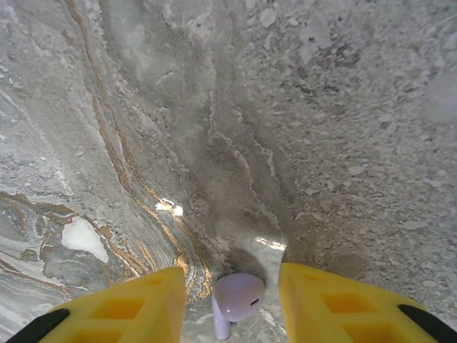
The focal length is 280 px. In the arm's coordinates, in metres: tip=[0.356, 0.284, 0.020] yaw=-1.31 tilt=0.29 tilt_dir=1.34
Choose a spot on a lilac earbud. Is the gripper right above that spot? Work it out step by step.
Lilac earbud: at (238, 293)
Spot straight below the gripper: (232, 277)
Error right in the picture ~ 0.003 m
Error up in the picture ~ -0.003 m
Picture right, in the arm's axes = (cos(yaw), sin(yaw)) = (cos(-1.31), sin(-1.31)) = (0.258, -0.966)
Picture up, in the arm's axes = (-sin(yaw), cos(yaw)) = (0.966, 0.258)
Move = error right * picture right + error up * picture up = 0.003 * (0.258, -0.966) + (-0.003) * (0.966, 0.258) = (-0.002, -0.004) m
New position = tip + move = (0.356, 0.284) + (-0.002, -0.004) = (0.354, 0.280) m
Length of the move = sqrt((-0.002)**2 + (-0.004)**2) = 0.004 m
Lined up (within 0.02 m)? 0.004 < 0.02, so yes
